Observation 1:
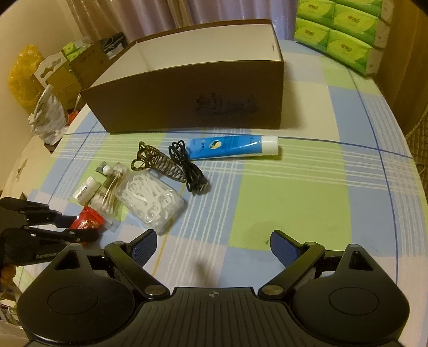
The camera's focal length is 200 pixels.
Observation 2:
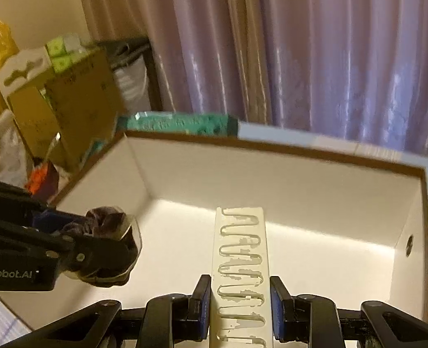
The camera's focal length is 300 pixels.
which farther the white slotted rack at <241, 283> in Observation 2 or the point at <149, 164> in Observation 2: point at <149, 164> in Observation 2
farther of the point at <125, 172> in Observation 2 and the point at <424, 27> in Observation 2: point at <424, 27> in Observation 2
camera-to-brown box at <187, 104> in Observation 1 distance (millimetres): 283
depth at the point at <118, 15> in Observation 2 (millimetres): 1555
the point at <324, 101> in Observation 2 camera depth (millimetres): 1332
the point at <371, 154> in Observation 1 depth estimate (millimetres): 241
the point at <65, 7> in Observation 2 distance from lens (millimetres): 1500
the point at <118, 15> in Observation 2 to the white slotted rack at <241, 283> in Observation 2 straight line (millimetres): 1822
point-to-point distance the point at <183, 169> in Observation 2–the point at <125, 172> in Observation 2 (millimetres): 82
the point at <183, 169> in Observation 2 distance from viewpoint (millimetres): 370
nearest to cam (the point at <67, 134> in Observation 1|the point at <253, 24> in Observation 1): point at <253, 24> in Observation 1
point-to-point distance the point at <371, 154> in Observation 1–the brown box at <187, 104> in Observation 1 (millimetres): 300
